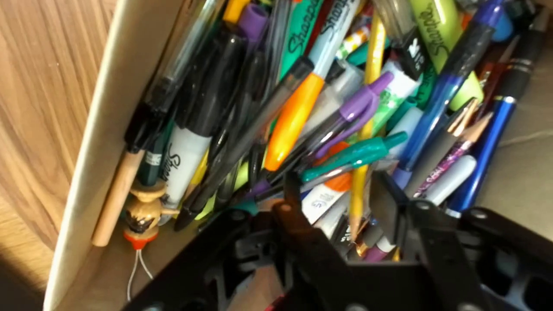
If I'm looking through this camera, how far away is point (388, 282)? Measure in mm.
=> 88
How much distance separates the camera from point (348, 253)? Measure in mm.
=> 214
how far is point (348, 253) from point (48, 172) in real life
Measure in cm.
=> 21.0
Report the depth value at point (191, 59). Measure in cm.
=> 12.7
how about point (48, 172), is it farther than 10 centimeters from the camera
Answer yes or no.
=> yes
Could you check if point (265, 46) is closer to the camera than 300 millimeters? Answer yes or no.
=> yes
